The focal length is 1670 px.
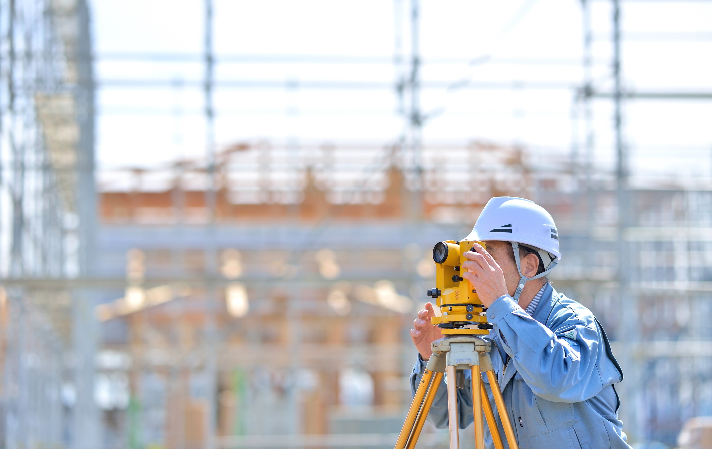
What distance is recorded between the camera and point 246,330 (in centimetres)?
2422

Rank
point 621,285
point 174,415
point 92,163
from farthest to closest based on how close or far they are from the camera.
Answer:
point 174,415 → point 92,163 → point 621,285

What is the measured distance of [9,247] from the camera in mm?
13094

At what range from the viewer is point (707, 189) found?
68.6 ft

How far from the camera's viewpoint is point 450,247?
354 centimetres

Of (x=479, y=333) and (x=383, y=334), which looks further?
(x=383, y=334)

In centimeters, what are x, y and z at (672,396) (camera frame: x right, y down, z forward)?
(400, 217, 2120)

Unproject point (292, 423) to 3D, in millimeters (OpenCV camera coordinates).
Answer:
(-616, 1945, 16359)

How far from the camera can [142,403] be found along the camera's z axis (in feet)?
71.3

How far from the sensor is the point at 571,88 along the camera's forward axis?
1612cm

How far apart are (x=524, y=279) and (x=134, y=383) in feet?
65.5

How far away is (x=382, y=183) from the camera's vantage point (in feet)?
75.0

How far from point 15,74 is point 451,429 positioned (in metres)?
10.7

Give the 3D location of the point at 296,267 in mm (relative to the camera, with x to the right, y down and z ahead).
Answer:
(-716, 520, 20297)

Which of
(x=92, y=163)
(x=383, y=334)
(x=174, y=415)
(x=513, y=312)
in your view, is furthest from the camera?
(x=383, y=334)

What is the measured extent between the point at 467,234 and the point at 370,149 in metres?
8.16

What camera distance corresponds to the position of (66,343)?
21125 mm

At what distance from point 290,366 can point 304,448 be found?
219 centimetres

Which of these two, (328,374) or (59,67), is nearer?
(59,67)

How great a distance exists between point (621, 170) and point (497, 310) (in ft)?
32.8

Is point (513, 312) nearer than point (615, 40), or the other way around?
point (513, 312)

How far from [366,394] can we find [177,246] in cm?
1022

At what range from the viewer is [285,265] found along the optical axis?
18.1 metres
